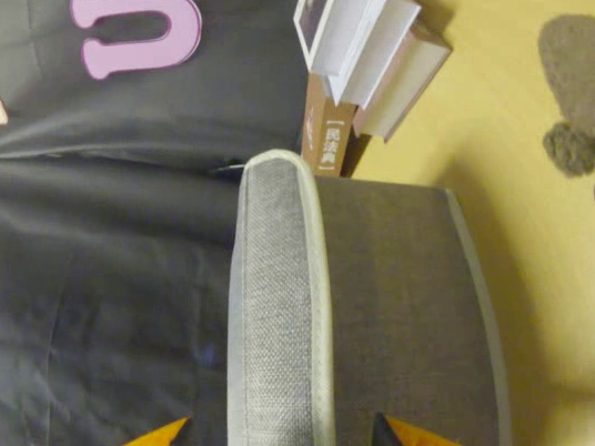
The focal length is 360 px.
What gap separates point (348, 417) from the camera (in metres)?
0.16

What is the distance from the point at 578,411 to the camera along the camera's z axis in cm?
13.8

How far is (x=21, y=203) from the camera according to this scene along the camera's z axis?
0.94m

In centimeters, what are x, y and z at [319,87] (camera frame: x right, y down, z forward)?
(3.1, -22.0, 47.8)

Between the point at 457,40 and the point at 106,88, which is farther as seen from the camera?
the point at 106,88

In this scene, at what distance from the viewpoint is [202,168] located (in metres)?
1.13

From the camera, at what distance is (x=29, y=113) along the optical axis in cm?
89.7

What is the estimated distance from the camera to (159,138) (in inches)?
41.48

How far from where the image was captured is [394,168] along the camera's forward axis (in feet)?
1.41

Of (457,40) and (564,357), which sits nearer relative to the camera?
(564,357)

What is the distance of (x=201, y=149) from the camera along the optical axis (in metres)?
1.09

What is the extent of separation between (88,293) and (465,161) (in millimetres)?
913

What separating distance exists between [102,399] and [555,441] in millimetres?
885

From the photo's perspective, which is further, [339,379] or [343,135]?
[343,135]

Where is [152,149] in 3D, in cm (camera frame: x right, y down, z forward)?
(-44.3, -27.9, 105.8)

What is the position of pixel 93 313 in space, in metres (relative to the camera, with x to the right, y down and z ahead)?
(-0.522, 0.245, 0.799)

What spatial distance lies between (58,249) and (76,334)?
0.30 meters

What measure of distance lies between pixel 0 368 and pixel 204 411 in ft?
1.91

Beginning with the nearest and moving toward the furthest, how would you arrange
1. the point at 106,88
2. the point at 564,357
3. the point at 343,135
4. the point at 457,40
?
the point at 564,357, the point at 457,40, the point at 343,135, the point at 106,88

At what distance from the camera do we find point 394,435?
0.359 ft

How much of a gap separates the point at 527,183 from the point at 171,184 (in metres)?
1.00

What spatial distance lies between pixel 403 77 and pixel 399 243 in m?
0.23

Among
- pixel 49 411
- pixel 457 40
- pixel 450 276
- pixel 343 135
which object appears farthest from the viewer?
pixel 49 411
